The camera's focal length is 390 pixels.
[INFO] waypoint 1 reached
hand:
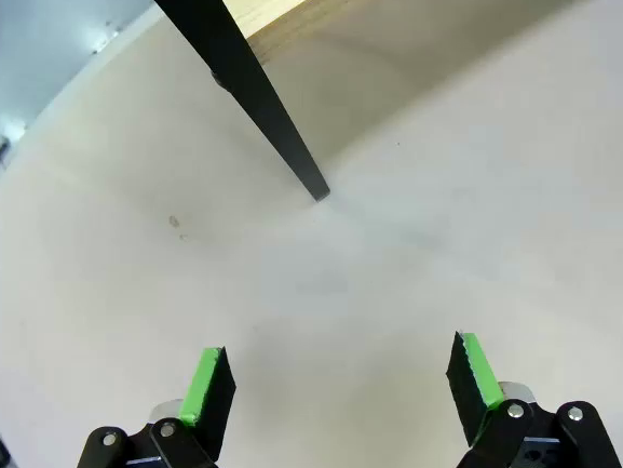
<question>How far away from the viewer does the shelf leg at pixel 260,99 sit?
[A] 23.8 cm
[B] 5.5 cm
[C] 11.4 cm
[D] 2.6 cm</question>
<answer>C</answer>
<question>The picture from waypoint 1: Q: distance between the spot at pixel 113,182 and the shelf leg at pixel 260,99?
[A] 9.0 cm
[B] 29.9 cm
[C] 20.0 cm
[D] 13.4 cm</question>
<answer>C</answer>
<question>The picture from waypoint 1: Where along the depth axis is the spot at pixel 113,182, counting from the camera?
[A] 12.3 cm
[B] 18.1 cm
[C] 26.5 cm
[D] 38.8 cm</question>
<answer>C</answer>
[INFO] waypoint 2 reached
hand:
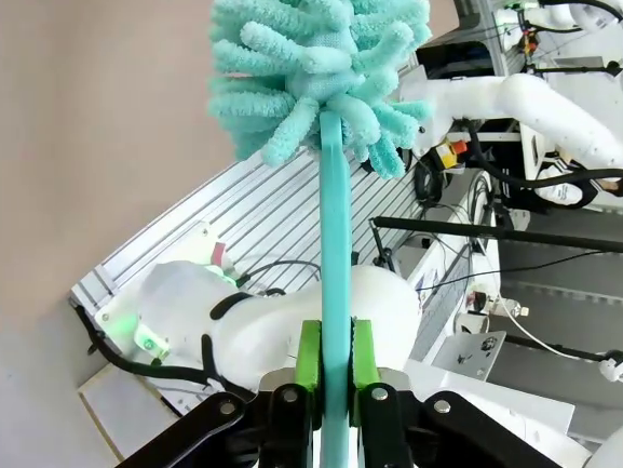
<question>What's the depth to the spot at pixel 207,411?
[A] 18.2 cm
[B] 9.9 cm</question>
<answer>B</answer>
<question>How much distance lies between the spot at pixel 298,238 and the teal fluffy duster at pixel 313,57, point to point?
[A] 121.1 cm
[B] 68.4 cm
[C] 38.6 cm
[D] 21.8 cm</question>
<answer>B</answer>
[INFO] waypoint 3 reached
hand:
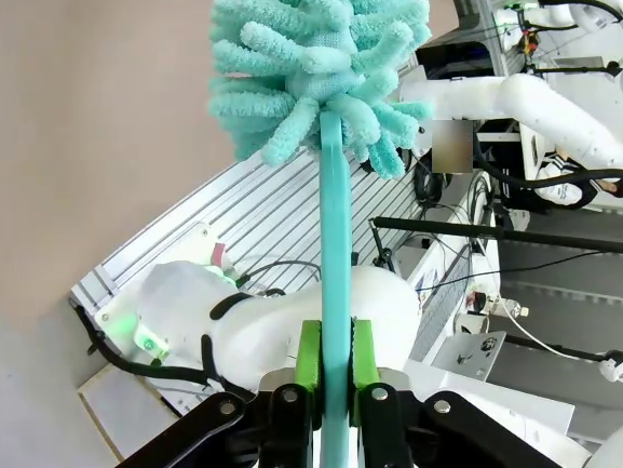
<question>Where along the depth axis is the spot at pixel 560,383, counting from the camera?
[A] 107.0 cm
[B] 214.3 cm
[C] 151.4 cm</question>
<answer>B</answer>
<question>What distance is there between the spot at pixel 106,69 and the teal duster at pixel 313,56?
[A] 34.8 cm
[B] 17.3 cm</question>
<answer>A</answer>
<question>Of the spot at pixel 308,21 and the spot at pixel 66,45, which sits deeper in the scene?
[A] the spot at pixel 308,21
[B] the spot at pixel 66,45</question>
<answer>B</answer>
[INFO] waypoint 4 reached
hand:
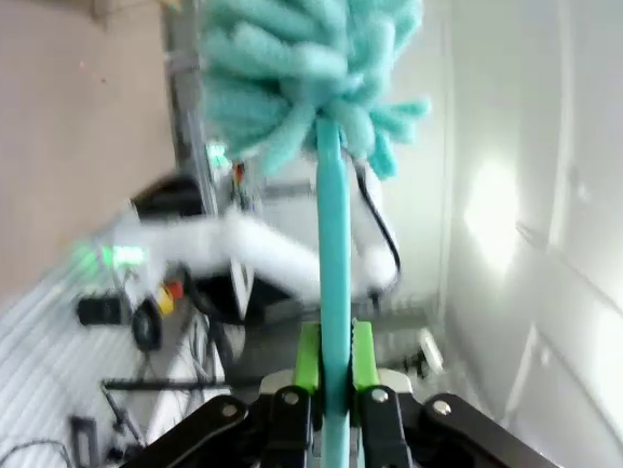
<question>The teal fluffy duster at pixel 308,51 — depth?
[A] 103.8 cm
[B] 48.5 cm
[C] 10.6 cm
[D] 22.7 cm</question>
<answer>C</answer>
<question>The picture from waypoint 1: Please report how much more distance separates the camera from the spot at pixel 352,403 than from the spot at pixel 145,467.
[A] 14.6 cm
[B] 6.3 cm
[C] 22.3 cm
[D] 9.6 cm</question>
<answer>A</answer>
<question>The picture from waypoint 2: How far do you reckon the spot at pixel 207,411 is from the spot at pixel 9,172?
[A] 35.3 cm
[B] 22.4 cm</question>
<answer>A</answer>
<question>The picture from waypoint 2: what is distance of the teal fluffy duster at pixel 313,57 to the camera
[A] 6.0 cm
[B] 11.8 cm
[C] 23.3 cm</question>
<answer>B</answer>
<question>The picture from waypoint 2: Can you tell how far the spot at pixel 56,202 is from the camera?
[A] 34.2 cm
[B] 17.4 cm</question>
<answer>A</answer>
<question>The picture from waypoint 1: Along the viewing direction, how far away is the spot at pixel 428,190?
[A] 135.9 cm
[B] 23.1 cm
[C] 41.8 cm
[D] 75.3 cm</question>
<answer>B</answer>
